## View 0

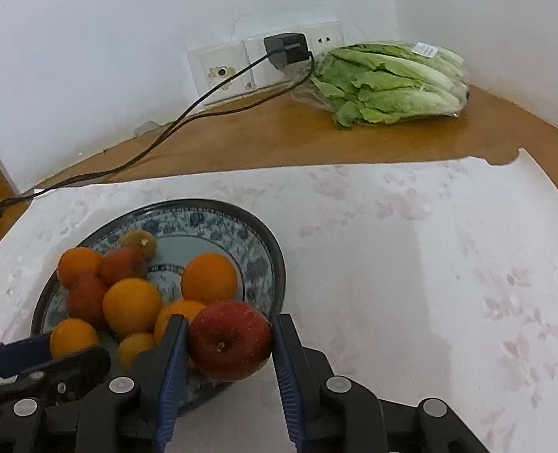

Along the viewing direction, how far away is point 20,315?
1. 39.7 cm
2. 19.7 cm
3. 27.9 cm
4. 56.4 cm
2
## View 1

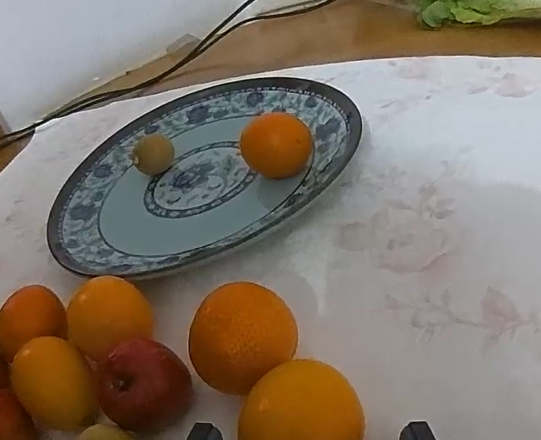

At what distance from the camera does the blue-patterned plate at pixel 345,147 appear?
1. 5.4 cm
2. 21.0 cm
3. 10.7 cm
2
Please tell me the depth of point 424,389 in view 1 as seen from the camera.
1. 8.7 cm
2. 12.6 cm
2
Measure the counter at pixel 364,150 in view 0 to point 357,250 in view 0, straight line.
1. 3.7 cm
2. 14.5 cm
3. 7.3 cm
2
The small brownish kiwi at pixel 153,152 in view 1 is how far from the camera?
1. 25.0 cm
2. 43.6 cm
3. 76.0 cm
1
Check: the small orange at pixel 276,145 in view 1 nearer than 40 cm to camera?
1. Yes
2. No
1
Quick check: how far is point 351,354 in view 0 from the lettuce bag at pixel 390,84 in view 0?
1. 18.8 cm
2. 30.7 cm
2
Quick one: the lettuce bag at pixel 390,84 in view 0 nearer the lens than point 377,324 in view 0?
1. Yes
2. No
2
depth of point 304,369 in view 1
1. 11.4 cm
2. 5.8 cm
1
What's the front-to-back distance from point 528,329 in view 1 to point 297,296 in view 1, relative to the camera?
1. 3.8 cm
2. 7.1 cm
1
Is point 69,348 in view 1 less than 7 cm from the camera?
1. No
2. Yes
1
